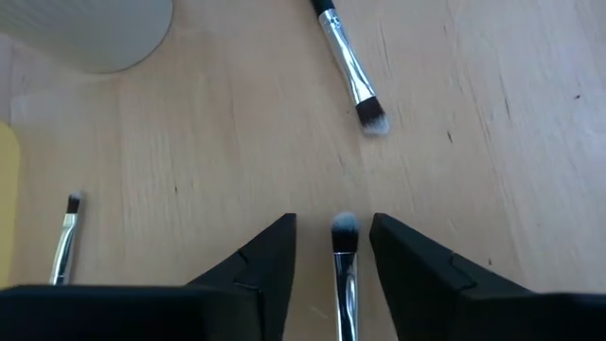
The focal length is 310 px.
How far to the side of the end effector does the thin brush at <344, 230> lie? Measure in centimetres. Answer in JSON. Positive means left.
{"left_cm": -0.1}

